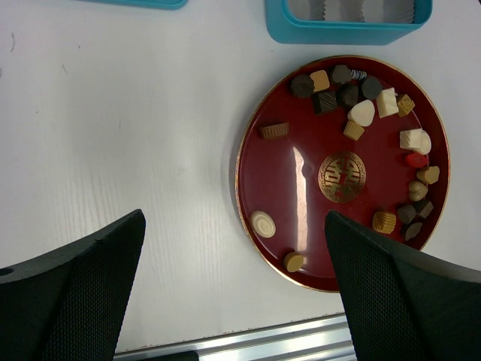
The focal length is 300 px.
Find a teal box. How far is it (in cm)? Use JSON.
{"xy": [286, 28], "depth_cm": 32.5}
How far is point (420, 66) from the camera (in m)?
0.405
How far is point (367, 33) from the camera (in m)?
0.345
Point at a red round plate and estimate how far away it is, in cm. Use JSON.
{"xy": [278, 169], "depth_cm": 37.2}
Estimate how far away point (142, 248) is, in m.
0.349
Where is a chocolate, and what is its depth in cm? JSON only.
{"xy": [301, 84], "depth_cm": 34.9}
